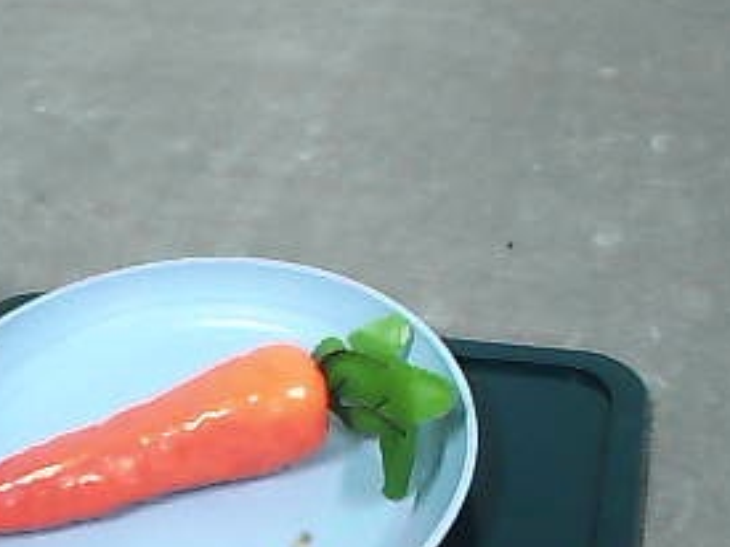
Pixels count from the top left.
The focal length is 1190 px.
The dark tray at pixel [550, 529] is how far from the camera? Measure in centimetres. around 39.3 cm
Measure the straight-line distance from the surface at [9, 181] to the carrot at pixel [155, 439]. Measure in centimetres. around 25.3 cm
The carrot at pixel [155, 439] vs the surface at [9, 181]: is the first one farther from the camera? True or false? false
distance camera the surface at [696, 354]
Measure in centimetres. around 47.0 cm
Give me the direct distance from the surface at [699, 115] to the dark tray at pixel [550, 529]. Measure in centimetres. around 29.4 cm
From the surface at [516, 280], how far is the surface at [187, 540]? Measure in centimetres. around 19.4 cm
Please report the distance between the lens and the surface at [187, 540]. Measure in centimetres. around 38.8 cm
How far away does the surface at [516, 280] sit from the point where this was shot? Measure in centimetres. around 51.3 cm
